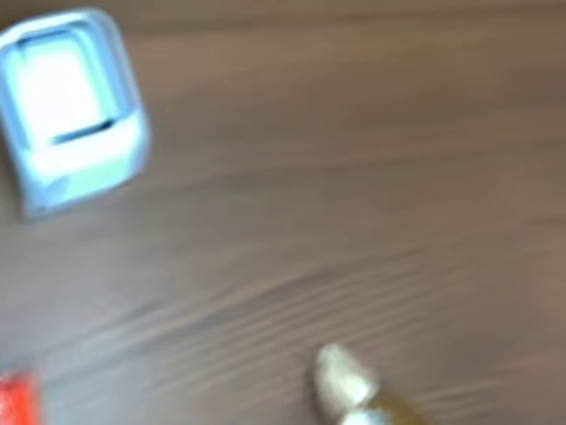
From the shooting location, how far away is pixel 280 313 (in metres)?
0.59

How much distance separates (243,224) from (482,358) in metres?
0.24

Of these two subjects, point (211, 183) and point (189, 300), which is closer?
point (189, 300)

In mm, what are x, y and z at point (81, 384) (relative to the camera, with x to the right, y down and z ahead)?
(-147, 125, 503)

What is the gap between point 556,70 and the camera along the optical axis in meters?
0.85

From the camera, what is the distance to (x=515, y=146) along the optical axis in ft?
2.53

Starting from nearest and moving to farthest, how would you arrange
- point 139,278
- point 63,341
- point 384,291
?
point 63,341, point 139,278, point 384,291

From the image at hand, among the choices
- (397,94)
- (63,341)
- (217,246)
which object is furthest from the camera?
(397,94)

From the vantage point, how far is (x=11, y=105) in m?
0.49

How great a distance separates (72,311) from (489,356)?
366 millimetres

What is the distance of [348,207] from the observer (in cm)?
65.7

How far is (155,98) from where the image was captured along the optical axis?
0.62 m

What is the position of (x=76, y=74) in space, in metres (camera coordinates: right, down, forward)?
(-0.155, -0.103, 0.512)

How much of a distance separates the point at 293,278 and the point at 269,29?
0.26m

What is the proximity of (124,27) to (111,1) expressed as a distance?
1.68 inches

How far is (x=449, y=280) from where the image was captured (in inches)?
26.21

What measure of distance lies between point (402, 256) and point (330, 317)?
0.10 metres

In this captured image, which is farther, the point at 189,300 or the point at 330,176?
the point at 330,176

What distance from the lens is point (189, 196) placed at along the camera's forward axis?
59.8 centimetres

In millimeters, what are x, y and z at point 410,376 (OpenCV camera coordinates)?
(105, 137, 610)

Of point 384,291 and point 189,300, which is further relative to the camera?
point 384,291

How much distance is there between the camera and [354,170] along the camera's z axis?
0.68m

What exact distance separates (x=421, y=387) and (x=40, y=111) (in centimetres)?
38.2
